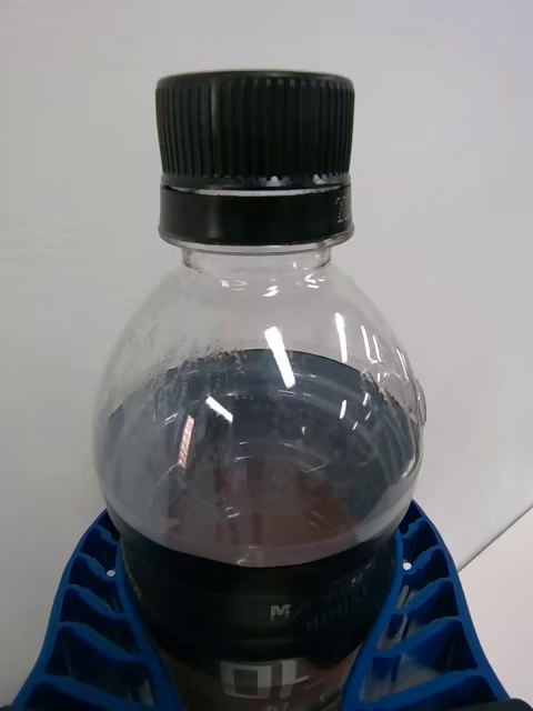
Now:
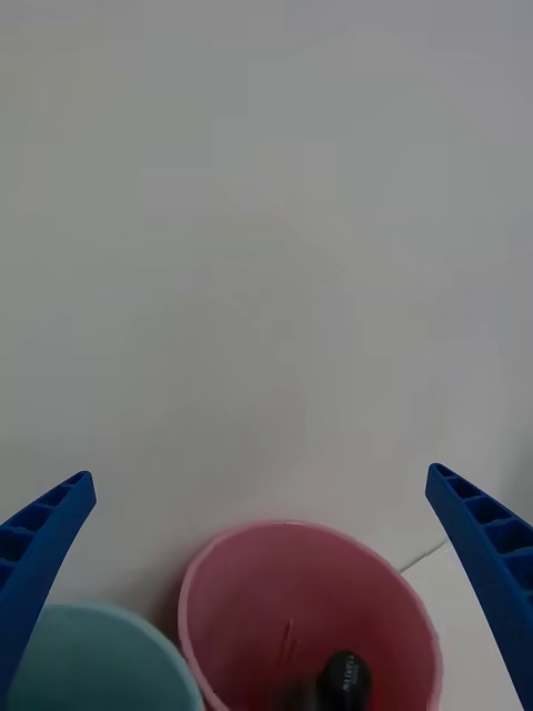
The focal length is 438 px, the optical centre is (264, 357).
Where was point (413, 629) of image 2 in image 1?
out of view
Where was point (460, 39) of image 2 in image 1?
out of view
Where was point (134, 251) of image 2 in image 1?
out of view
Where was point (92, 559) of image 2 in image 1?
out of view
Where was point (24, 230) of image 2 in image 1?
out of view
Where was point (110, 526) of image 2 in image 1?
out of view
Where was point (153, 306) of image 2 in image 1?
out of view
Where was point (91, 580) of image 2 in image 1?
out of view
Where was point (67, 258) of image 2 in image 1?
out of view
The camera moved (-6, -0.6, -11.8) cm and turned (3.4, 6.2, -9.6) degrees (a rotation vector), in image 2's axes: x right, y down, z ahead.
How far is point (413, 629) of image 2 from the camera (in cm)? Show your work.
In image 1: out of view, so can't triangulate
Depth by eye ≈ 29.9 cm
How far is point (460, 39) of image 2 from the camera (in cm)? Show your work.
In image 1: out of view, so can't triangulate
Depth by eye ≈ 30.8 cm
